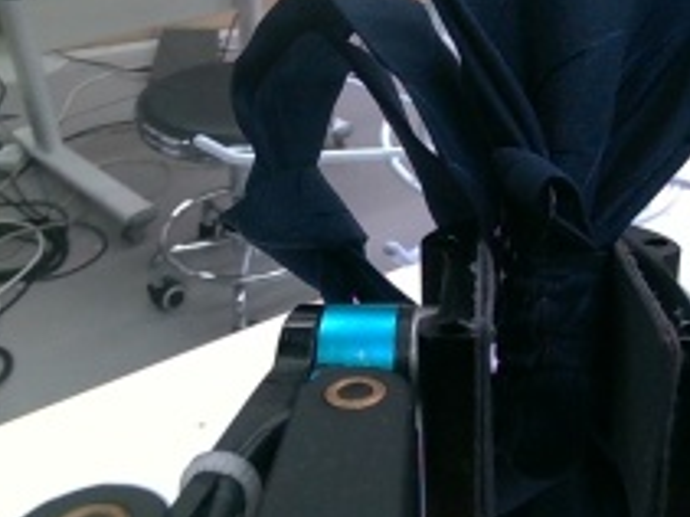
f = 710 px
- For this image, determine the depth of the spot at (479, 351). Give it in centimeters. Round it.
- 8 cm.
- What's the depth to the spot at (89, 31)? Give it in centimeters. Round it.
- 172 cm.
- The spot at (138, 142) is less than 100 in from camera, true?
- Yes.
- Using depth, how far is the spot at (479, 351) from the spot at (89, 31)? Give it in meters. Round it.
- 1.82 m.
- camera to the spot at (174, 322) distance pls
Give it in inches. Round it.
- 56 in.
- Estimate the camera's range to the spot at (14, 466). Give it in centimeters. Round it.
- 40 cm.
